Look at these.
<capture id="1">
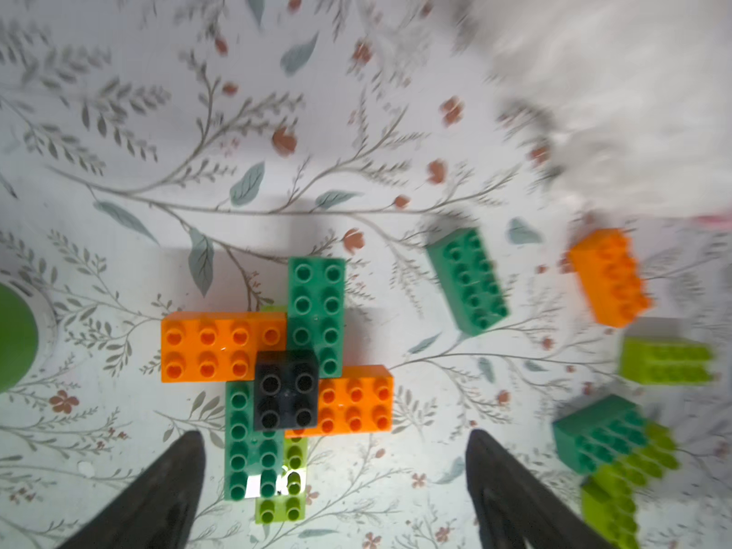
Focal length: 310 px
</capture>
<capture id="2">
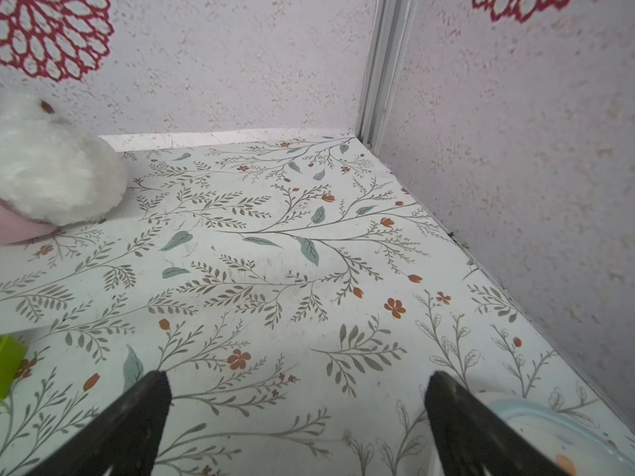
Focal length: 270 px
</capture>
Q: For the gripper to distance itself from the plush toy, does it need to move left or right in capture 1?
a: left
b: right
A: a
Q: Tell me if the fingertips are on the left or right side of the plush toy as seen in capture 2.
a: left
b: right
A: b
